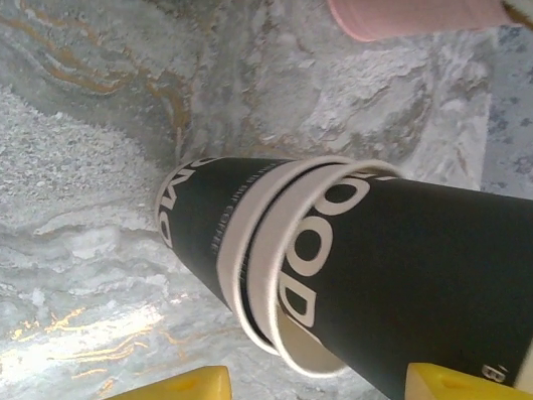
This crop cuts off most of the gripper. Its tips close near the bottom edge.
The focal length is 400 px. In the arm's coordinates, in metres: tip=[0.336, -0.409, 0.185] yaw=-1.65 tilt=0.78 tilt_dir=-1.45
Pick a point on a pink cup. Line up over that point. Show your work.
Pink cup: pixel (416, 15)
Going straight down, the gripper lands at: (98, 235)
Offset right in the image ≈ 0.179 m
Offset up in the image ≈ 0.118 m
Image right, in the arm's axes = (cos(yaw), sin(yaw)) = (cos(-1.65), sin(-1.65)) = (-0.079, -0.997)
Image up, in the arm's axes = (-sin(yaw), cos(yaw)) = (0.997, -0.079)
Move = offset right × image right + offset up × image up = 0.179 × (-0.079, -0.997) + 0.118 × (0.997, -0.079) = (0.104, -0.188) m
Goal = tip + move = (0.336, -0.409) + (0.104, -0.188) = (0.440, -0.597) m
Distance to move = √(0.104² + (-0.188)²) = 0.215 m
Lined up already (within 0.02 m)? 0.215 ≥ 0.02, so no
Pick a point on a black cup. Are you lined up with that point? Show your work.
Black cup: pixel (426, 267)
Going straight down, the gripper lands at: (98, 235)
Offset right in the image ≈ 0.032 m
Offset up in the image ≈ 0.024 m (measured parallel to the ground, though from here the point appears below the landing spot)
Image right, in the arm's axes = (cos(yaw), sin(yaw)) = (cos(-1.65), sin(-1.65)) = (-0.079, -0.997)
Image up, in the arm's axes = (-sin(yaw), cos(yaw)) = (0.997, -0.079)
Move = offset right × image right + offset up × image up = 0.032 × (-0.079, -0.997) + 0.024 × (0.997, -0.079) = (0.021, -0.034) m
Goal = tip + move = (0.336, -0.409) + (0.021, -0.034) = (0.357, -0.443) m
Distance to move = √(0.021² + (-0.034)²) = 0.040 m
Lined up (within 0.02 m)? 0.040 ≥ 0.02, so no
